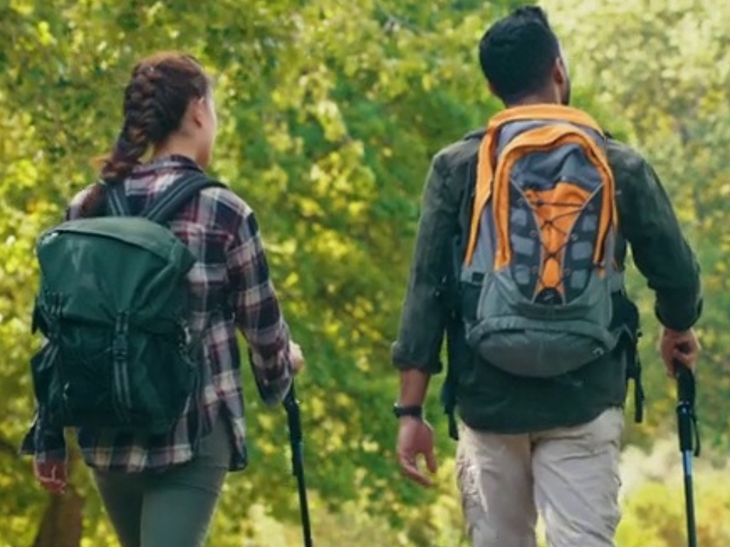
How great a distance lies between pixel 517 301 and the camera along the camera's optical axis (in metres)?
5.69

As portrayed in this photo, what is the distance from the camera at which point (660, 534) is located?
25595mm

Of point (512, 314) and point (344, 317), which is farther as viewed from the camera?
point (344, 317)

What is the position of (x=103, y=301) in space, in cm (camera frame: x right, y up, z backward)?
(-74, -8, -583)

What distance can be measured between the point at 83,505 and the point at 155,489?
48.5ft

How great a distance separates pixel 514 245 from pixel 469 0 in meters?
16.7

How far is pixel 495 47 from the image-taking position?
6.06 meters

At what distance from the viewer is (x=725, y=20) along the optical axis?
41.4 m

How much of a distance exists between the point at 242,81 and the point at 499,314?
6604mm

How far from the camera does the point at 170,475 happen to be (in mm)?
6075

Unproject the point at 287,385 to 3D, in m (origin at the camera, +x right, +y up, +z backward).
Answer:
(-0.24, -0.35, -6.39)

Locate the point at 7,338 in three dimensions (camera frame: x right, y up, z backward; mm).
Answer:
(-2698, -488, -15510)

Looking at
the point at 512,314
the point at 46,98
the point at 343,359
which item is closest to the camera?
the point at 512,314

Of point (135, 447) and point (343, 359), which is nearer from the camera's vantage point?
point (135, 447)

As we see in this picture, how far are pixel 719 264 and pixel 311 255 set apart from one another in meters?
18.4

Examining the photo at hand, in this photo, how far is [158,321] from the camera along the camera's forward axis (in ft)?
19.3

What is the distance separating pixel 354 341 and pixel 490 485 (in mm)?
13257

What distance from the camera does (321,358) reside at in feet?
57.6

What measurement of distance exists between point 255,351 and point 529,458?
927mm

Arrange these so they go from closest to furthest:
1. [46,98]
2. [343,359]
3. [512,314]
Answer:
[512,314] < [46,98] < [343,359]

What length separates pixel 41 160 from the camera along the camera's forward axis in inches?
541

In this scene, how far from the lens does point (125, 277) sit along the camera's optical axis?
5849 millimetres
